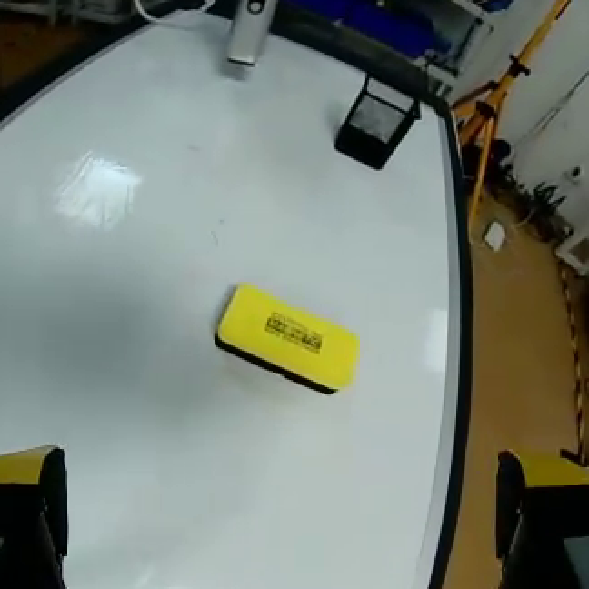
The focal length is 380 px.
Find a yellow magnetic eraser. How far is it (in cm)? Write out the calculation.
Location: (266, 331)
Endpoints: (226, 312), (355, 371)
Size in the image = sqrt((355 - 226)**2 + (371 - 312)**2) = 142 px
Actual size ~ 11.0 cm
Distance = focal length * actual size / size in the image = 380 * 11.0 / 142 = 29.4 cm
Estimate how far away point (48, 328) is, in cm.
25.7
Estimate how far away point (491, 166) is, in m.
2.164
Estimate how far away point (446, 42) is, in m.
1.577
